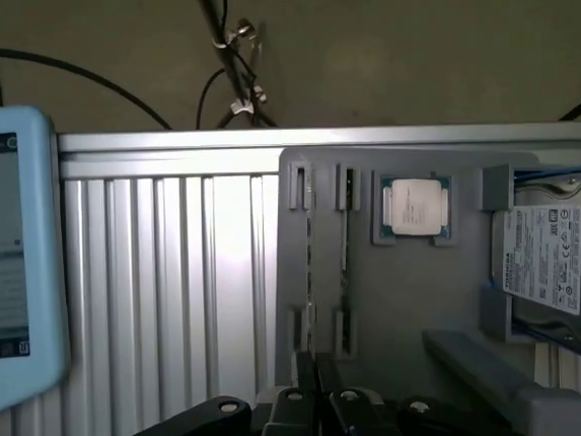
estimated depth of the hard drive at (551,262): 10 inches
sensor-to-grey holder tray at (414,303) distance: 12 inches
closer to viewer the spot at pixel (289,48) vs the ribbed metal table at (170,272): the ribbed metal table at (170,272)
the ram at (345,258) z-depth: 12 inches
the CPU chip at (414,209) camera depth: 12 inches
farthest of the spot at pixel (476,60) and the spot at pixel (363,131): the spot at pixel (476,60)
